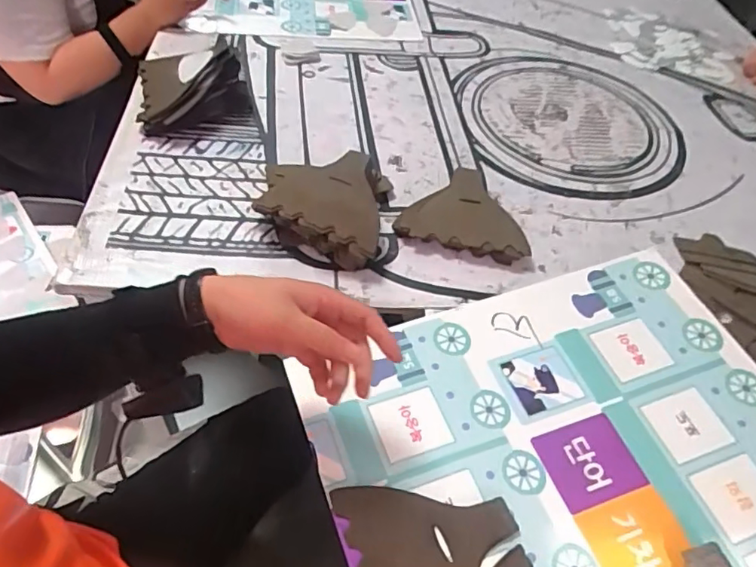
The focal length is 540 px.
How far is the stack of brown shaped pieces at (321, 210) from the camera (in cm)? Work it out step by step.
Endpoints: (252, 207), (379, 207)
Physical span ≈ 16.1 cm
Apparent span = 379 − 252 = 127 px
Distance from the camera = focal length × physical span / apparent span = 540 × 16.1 / 127 = 68.5 cm
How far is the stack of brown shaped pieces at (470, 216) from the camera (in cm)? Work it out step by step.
Endpoints: (455, 170), (521, 259)
Physical span ≈ 14.7 cm
Apparent span = √((521 − 455)² + (259 − 170)²) = 111 px
Distance from the camera = focal length × physical span / apparent span = 540 × 14.7 / 111 = 71.5 cm
